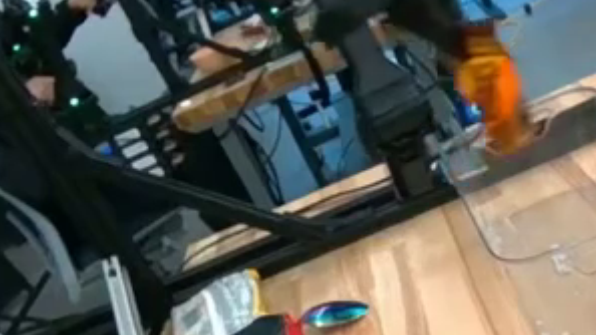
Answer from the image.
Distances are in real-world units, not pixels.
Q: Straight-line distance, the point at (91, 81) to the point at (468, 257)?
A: About 181.6 centimetres.
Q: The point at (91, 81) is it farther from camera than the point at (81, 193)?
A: Yes.
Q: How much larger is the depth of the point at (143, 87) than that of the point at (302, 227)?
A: About 143.0 centimetres.
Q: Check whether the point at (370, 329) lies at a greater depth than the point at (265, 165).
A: No.
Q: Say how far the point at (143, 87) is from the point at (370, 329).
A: About 173.5 centimetres.
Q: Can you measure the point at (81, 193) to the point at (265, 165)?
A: About 119.3 centimetres.
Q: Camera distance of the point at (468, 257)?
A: About 66.2 centimetres.
